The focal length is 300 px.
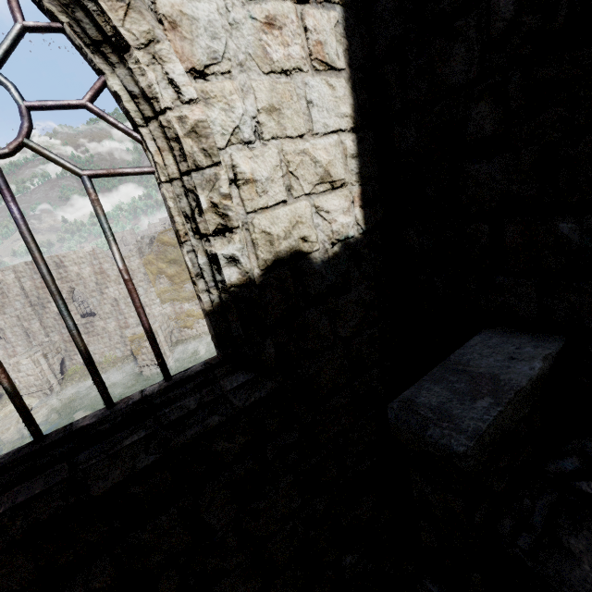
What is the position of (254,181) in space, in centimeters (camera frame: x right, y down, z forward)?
(-28, -77, 200)

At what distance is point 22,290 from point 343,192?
31.6 m

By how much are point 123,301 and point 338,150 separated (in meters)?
27.7

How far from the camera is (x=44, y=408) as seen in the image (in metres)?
22.0

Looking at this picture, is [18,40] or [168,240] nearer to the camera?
[18,40]

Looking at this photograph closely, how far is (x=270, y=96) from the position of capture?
6.53ft

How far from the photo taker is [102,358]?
26.6 metres

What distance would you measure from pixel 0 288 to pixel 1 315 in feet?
8.05

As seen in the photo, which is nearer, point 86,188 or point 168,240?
point 86,188

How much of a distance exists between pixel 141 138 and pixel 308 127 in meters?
1.13

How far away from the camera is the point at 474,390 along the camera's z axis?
1.66m

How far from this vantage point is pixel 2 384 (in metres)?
1.57

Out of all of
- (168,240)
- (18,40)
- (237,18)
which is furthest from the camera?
(168,240)

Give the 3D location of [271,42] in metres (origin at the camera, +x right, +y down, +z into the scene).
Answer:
(-0.16, -1.67, 1.95)

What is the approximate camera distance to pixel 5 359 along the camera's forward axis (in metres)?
26.0

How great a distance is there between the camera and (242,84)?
6.18 feet

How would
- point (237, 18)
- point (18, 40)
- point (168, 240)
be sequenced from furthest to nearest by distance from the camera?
point (168, 240) → point (237, 18) → point (18, 40)

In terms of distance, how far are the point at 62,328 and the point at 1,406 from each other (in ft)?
24.3

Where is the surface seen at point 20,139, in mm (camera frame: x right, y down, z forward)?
(-1401, -798, 1507)

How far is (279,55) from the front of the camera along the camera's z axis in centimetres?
199

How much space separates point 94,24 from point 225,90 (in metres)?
0.69

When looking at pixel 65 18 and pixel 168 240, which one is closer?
pixel 65 18

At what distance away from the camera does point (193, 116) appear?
1.70 meters
